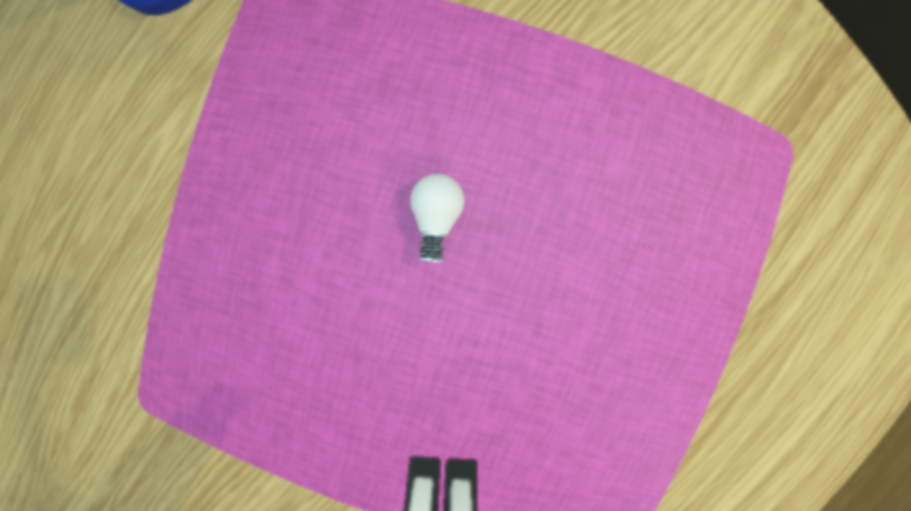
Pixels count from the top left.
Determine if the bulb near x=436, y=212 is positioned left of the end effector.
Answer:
yep
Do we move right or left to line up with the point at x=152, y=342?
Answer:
left
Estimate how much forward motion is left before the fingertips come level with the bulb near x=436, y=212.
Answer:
~15.4 centimetres
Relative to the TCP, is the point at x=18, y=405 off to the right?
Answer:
nope
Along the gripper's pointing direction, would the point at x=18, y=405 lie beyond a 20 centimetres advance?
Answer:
nope
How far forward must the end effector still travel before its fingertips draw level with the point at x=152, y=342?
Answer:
~14.7 centimetres
